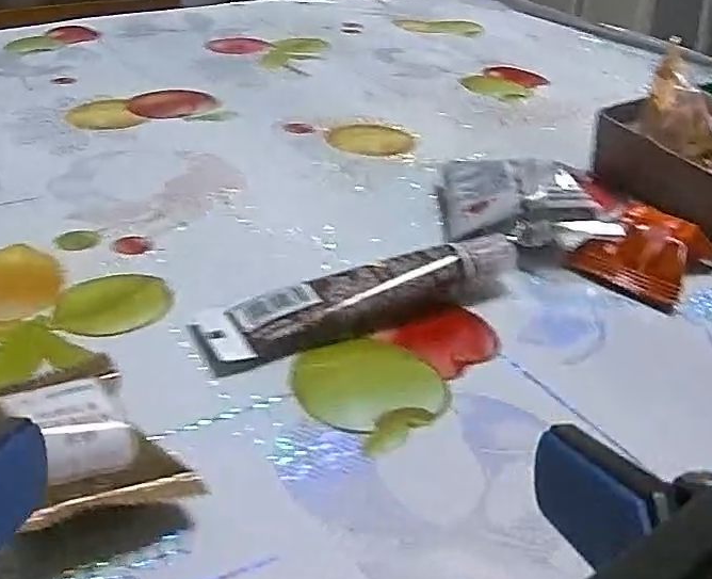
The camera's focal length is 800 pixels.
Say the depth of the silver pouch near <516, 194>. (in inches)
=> 14.3 inches
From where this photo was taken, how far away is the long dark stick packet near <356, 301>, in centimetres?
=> 30.1 centimetres
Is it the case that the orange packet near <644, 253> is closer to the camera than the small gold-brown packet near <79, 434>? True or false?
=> false
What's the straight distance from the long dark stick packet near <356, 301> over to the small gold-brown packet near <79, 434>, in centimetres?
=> 12.9 centimetres
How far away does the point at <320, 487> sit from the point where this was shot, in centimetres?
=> 23.5 centimetres
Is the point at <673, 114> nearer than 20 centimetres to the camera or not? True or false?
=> false
